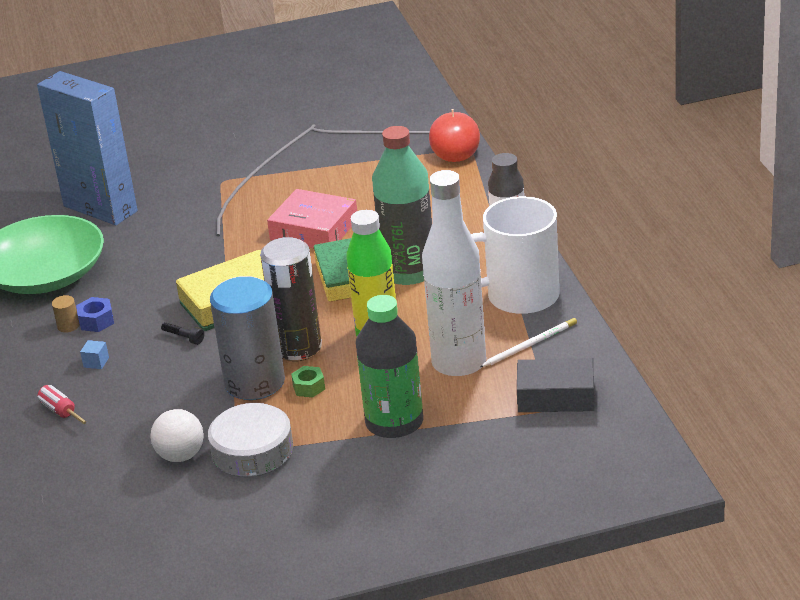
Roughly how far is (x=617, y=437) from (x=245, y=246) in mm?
580

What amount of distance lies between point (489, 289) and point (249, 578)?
499 millimetres

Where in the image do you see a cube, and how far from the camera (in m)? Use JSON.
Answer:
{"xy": [94, 354], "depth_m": 2.022}

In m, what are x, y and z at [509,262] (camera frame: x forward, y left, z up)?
(2.017, -0.121, 0.041)

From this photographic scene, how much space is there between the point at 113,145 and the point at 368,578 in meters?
0.76

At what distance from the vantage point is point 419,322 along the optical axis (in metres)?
2.06

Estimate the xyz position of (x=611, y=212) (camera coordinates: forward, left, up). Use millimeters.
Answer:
(3824, -443, 183)

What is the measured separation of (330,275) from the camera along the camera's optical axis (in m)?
2.10

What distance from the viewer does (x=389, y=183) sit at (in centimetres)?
204.7

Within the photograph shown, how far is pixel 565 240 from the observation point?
3751 mm

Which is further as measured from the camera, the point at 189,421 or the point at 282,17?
the point at 282,17

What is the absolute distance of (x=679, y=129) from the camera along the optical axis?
4.08m

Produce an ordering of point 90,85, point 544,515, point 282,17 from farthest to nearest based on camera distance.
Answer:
point 282,17 > point 90,85 > point 544,515

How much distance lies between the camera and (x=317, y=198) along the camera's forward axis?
7.337 ft

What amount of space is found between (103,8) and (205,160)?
2591mm

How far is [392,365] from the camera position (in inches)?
72.30

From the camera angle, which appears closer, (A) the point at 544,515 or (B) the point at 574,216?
(A) the point at 544,515

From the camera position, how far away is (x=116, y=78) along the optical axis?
8.573ft
